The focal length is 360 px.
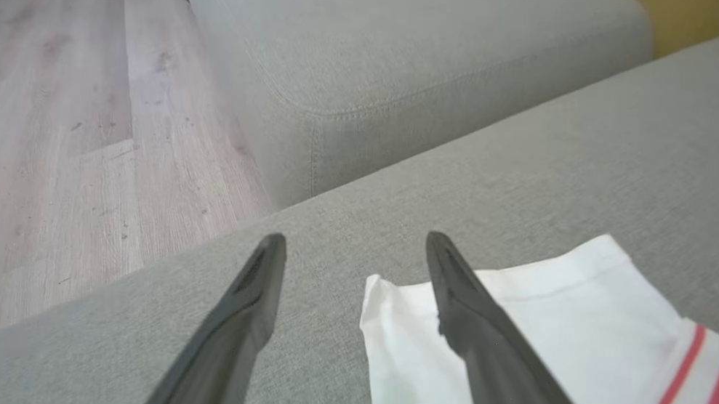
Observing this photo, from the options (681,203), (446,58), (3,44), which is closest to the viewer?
(681,203)

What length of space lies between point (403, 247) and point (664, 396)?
0.424 ft

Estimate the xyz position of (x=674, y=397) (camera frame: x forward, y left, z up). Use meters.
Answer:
(0.134, -0.126, -0.078)

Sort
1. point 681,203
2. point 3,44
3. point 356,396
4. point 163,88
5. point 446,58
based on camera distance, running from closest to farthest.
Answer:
point 356,396
point 681,203
point 446,58
point 163,88
point 3,44

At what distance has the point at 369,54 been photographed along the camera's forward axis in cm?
39.1

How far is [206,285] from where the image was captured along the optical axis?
0.659 feet

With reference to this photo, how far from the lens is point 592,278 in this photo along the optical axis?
169 millimetres

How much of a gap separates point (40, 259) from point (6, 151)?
44.9cm

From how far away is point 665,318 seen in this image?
15.3 centimetres

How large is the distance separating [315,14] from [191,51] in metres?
0.915

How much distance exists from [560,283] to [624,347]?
0.036 metres

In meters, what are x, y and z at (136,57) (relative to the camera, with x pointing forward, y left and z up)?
(1.170, 0.747, 0.484)

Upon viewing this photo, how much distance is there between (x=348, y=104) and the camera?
1.197ft

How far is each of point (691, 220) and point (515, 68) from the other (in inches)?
10.57

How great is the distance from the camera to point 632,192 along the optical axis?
214 mm

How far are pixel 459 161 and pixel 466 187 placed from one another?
3.3 centimetres

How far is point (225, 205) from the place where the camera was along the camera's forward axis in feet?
2.389

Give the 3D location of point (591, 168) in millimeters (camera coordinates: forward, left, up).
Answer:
(234, -152, 22)

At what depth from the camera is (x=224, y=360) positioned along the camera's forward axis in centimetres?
6.7

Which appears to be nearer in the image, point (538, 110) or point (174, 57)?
point (538, 110)

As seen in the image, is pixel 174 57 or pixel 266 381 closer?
pixel 266 381

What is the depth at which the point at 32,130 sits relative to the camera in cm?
93.8

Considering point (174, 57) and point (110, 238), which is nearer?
point (110, 238)
